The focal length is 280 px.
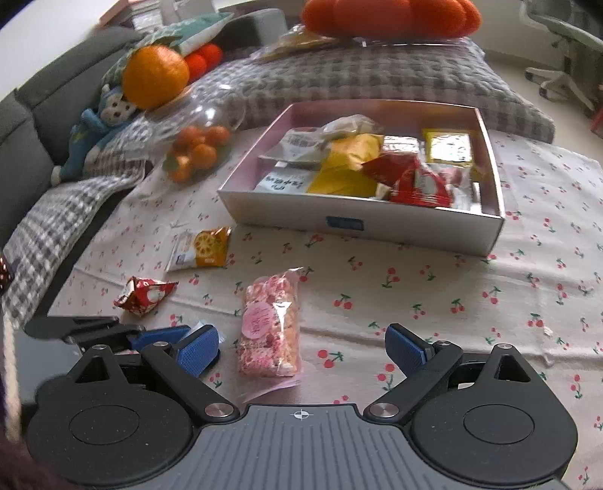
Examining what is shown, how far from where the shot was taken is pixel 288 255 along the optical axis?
0.250m

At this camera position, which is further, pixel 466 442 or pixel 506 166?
pixel 506 166

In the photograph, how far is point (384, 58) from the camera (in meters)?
0.338

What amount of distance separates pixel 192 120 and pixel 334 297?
31.6 centimetres

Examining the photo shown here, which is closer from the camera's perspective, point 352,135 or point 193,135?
point 352,135

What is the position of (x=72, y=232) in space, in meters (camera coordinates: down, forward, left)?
(-0.046, 0.346, 0.376)

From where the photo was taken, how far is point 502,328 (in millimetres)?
158

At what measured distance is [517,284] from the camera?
17.2 cm

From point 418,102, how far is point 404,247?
0.656 feet

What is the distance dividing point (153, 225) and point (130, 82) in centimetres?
20.6

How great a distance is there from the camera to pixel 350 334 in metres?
0.189

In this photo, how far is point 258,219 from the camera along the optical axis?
0.271 meters

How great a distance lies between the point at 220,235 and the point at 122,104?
555mm

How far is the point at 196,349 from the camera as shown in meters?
0.102

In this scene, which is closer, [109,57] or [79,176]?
[79,176]

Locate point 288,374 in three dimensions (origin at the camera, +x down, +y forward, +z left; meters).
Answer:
(0.069, 0.161, 0.008)

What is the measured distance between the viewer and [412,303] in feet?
0.625

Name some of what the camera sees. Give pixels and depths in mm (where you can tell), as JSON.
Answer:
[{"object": "blue toy monkey", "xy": [95, 128], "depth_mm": 506}, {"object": "pink packet", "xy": [271, 326], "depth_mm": 179}, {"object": "snack box", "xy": [377, 226], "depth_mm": 216}, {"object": "dark grey sofa", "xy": [33, 124]}]
